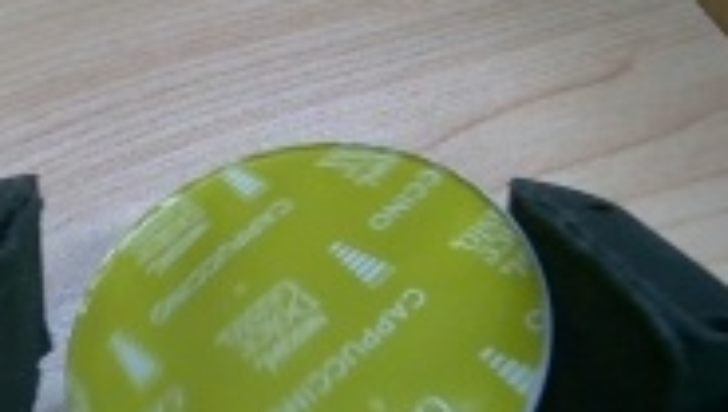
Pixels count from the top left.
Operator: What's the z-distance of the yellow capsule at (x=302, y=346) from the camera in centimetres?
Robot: Approx. 8.1 cm.
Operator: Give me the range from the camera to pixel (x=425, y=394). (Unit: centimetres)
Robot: Approx. 7.7 cm.
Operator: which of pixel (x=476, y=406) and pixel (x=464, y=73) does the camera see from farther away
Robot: Pixel (x=464, y=73).
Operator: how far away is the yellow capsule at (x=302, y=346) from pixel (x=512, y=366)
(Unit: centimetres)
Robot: Approx. 1.8 cm.
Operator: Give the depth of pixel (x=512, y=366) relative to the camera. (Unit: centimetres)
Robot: Approx. 7.8 cm.
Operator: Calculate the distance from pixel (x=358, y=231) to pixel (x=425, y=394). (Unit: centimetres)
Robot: Approx. 1.9 cm.
